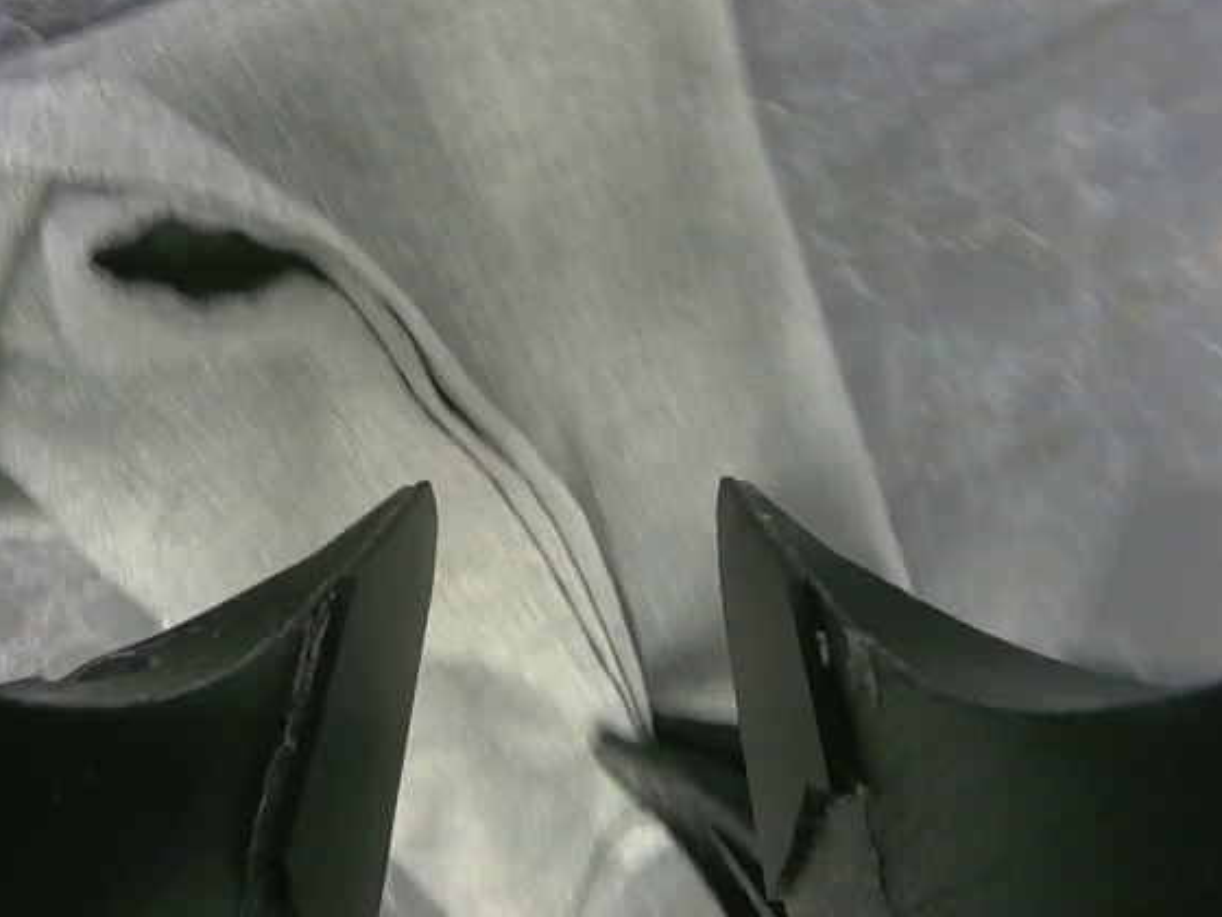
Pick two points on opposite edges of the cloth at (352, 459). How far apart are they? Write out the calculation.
True span ≈ 17.7 cm
Edge pixels: (72, 543), (822, 321)
Apparent span = sqrt((822 - 72)^2 + (543 - 321)^2) = 782 px
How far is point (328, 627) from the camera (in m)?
0.091
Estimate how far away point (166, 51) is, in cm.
14.9
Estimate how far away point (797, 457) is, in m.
0.233
